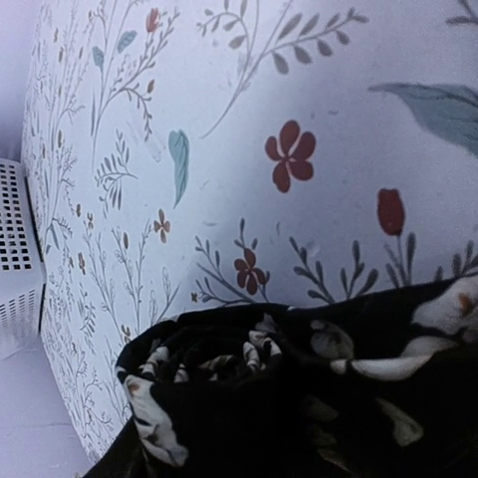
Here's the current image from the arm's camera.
Query: From the tips of the fingers, how far forward along the approach axis is the white basket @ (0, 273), in millimeters? Answer in JSON.
Result: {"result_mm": 210}
Query: Which way is the white basket from the gripper, left or right? Answer in JSON.
Result: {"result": "left"}
